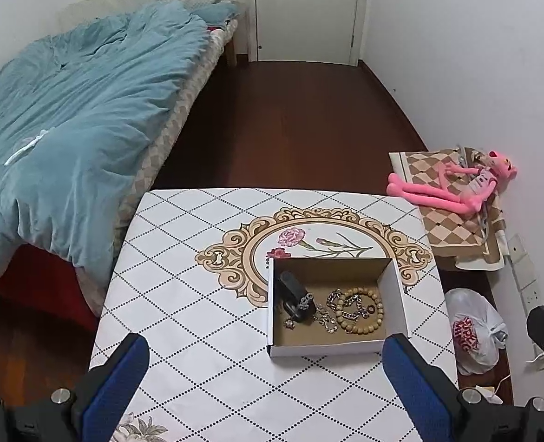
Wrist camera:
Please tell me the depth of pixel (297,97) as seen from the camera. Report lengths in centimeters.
~174.0 cm
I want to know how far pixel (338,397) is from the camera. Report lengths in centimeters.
~32.3 cm
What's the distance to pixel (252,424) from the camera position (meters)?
~0.299 m
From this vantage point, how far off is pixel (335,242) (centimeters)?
~48.3 cm
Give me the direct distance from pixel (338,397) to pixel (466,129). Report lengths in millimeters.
~1149 mm
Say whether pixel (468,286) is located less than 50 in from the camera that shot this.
Yes
